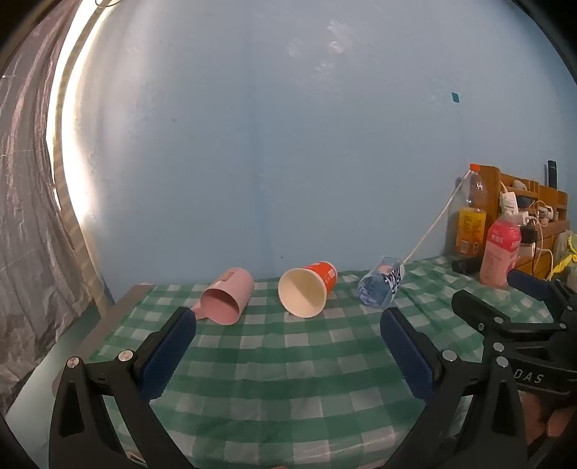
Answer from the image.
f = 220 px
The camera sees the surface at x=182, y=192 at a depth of 45.0 centimetres.
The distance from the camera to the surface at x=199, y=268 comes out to 50.8 centimetres.
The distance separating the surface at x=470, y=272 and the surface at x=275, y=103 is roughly 60.9 centimetres.
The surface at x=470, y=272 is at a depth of 40.9 centimetres.
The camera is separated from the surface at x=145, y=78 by 34.7 centimetres.
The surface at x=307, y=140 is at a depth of 43.3 centimetres.
